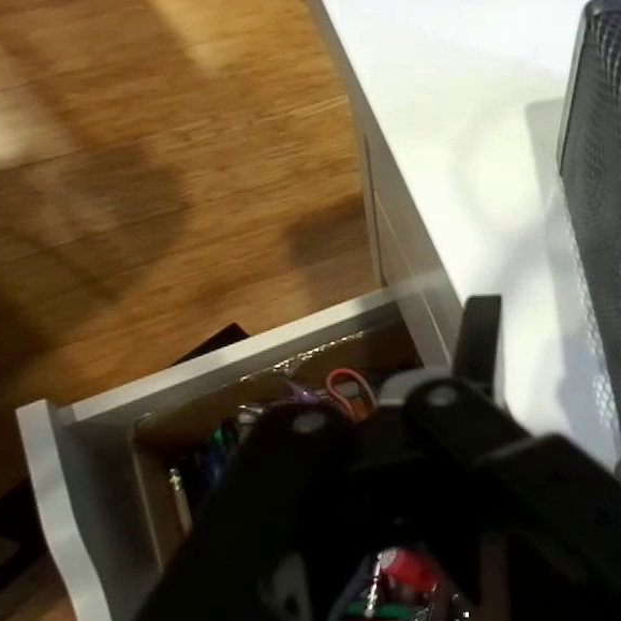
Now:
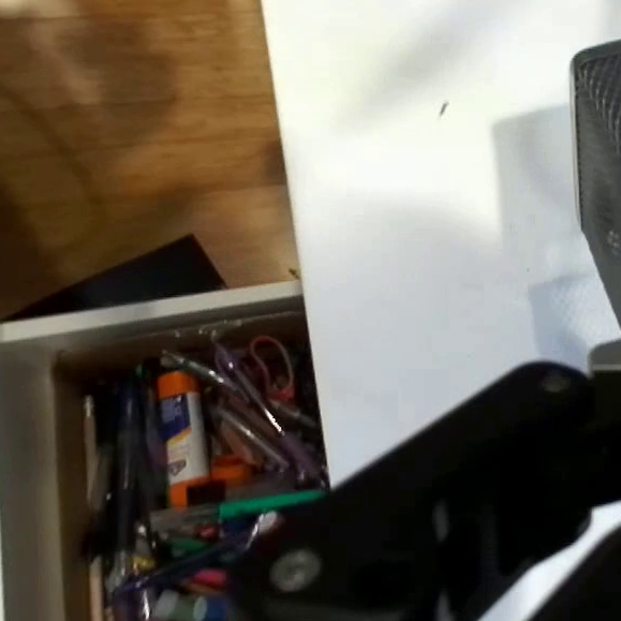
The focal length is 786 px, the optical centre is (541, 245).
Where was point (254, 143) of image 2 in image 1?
[273, 230]
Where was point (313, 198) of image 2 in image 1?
[389, 100]
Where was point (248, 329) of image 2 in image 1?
[322, 362]
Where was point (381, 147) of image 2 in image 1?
[444, 40]
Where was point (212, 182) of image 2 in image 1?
[241, 277]
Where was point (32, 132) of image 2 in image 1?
[55, 269]
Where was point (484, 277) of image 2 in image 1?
hidden
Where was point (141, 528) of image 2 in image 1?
hidden
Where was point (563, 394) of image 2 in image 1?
on the gripper
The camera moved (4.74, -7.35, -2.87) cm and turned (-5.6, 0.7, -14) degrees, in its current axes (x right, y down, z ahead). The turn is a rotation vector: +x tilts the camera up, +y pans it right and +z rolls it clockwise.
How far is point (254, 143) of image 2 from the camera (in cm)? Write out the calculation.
Same point in image 1: (273, 230)
Lens distortion: small
Without the rotation = (273, 230) rotated by (5.6, -0.7, 14) degrees = (281, 86)
Disparity in y = 86 - 143 = -57 px
Pixels from centre = 86 - 245 = -159 px
Depth = (focal length × move down - pixels from centre × move ahead) / disparity = (786 × (-7.35) - (-159) × (-2.87)) / (-57) = (-5777.1 - 456.33) / (-57) = -6233.43 / (-57) = 109.4 cm
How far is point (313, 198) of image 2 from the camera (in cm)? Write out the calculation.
Same point in image 1: (389, 100)
Lens distortion: small
Without the rotation = (389, 100) rotated by (5.6, -0.7, 14) degrees = (425, -16)
Disparity in y = -16 - 198 = -214 px
Pixels from centre = -16 - 245 = -261 px
Depth = (focal length × move down - pixels from centre × move ahead) / disparity = (786 × (-7.35) - (-261) × (-2.87)) / (-214) = (-5777.1 - 749.07) / (-214) = -6526.17 / (-214) = 30.5 cm
